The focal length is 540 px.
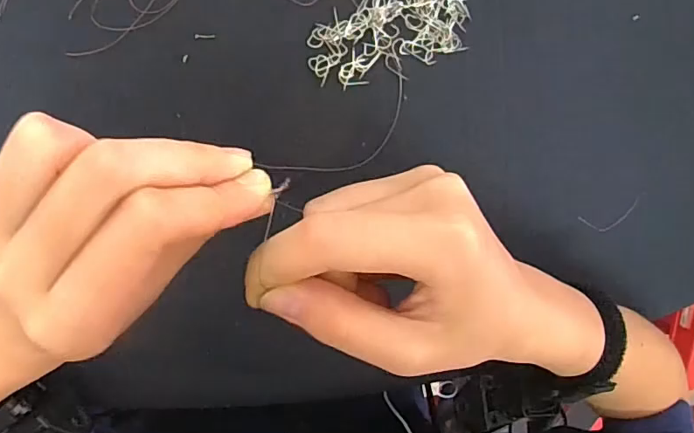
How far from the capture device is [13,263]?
12.1 cm

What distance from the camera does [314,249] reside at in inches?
6.06

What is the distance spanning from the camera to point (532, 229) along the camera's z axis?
0.997 feet

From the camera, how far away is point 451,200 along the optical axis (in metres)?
0.173

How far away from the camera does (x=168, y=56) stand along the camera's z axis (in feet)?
0.785

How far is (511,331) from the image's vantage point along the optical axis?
0.657 feet

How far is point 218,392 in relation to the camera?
0.926ft

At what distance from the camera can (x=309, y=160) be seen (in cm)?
26.6
